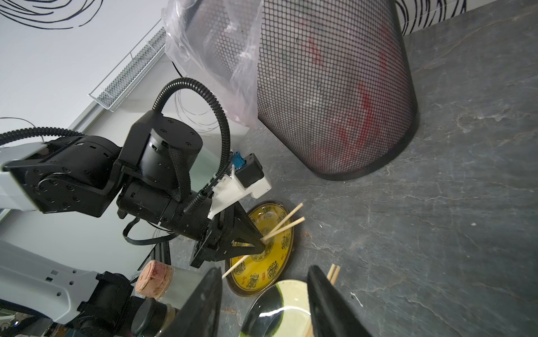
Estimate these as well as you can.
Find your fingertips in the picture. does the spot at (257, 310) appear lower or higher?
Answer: lower
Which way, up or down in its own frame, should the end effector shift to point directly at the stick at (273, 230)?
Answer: down
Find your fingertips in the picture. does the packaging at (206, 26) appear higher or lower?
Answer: higher
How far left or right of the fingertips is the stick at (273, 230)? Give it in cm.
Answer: right 1.4cm
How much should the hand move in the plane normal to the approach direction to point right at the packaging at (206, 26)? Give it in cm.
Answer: left 4.9cm, up 11.6cm
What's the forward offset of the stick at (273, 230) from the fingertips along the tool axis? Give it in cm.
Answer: 16.0cm
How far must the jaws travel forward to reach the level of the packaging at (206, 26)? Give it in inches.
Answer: 4.9in
